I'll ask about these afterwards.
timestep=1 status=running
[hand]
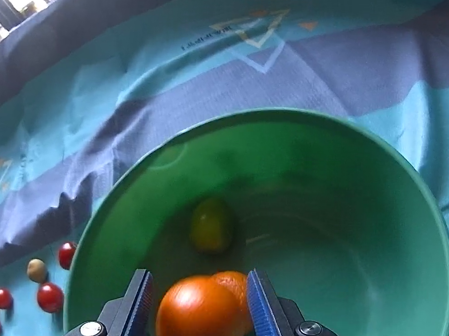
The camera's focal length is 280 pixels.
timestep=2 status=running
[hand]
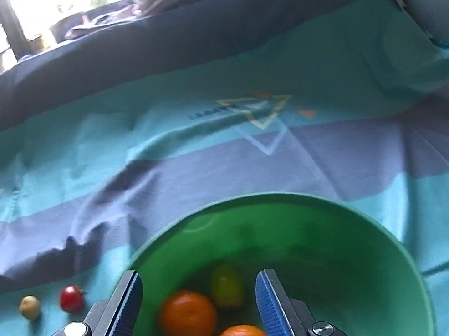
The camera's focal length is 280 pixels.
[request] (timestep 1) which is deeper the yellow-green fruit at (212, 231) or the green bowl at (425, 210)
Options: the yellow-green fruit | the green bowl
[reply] the yellow-green fruit
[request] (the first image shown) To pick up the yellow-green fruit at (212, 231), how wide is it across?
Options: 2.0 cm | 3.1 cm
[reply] 3.1 cm
